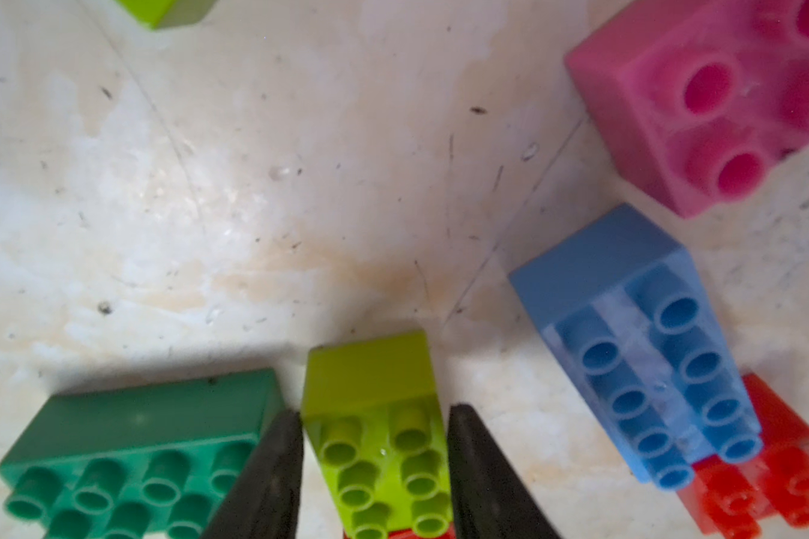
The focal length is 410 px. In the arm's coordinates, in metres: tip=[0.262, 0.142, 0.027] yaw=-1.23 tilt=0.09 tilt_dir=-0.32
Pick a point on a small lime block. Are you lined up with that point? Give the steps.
Small lime block: at (370, 377)
Where the gripper would land: (372, 445)
Offset right in the picture ~ 0.001 m
Offset up in the picture ~ 0.014 m
Picture right, in the arm's axes = (cos(yaw), sin(yaw)) = (cos(-1.23), sin(-1.23)) = (0.334, -0.942)
Picture up, in the arm's axes = (-sin(yaw), cos(yaw)) = (0.942, 0.334)
Move = offset right * picture right + offset up * picture up = 0.001 * (0.334, -0.942) + 0.014 * (0.942, 0.334) = (0.014, 0.004) m
Target = tip + move = (0.262, 0.142) + (0.014, 0.004) = (0.276, 0.146) m
Distance to move = sqrt(0.014**2 + 0.004**2) = 0.015 m
Lined up (within 0.02 m)? 0.015 < 0.02, so yes
